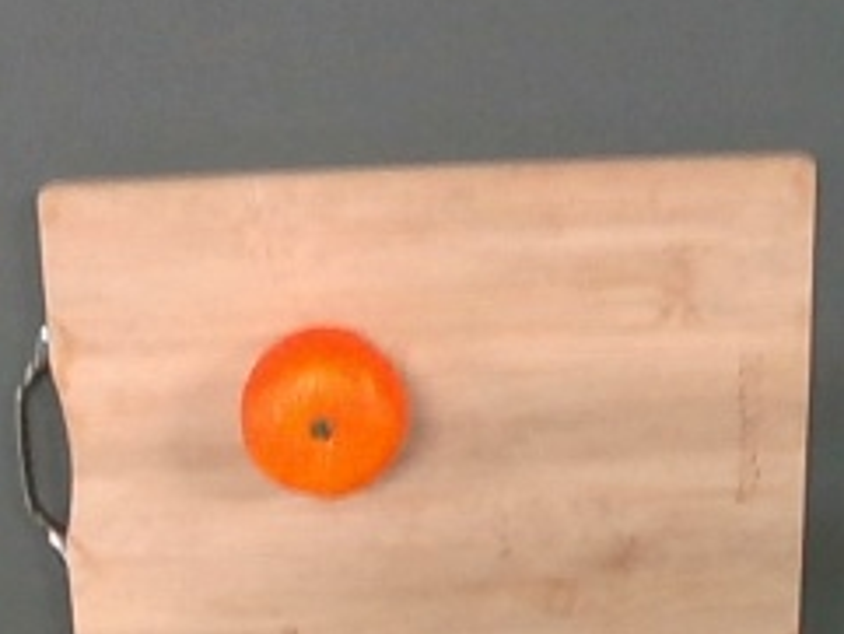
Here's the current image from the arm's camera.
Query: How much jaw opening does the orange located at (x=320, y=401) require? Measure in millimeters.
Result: 66 mm
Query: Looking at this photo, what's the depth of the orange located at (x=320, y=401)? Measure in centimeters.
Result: 53.8 cm
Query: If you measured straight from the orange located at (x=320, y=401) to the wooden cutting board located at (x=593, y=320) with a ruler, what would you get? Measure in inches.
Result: 5.1 in
